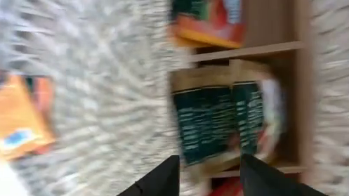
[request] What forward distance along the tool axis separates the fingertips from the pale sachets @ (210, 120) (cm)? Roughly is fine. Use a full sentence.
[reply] The remaining forward travel before the fingers are even with the pale sachets @ (210, 120) is 3 cm.
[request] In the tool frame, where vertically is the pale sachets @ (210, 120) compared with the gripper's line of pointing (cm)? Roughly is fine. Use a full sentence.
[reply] In the end effector's frame, the pale sachets @ (210, 120)'s up/down displacement from the approach line is 1 cm up.
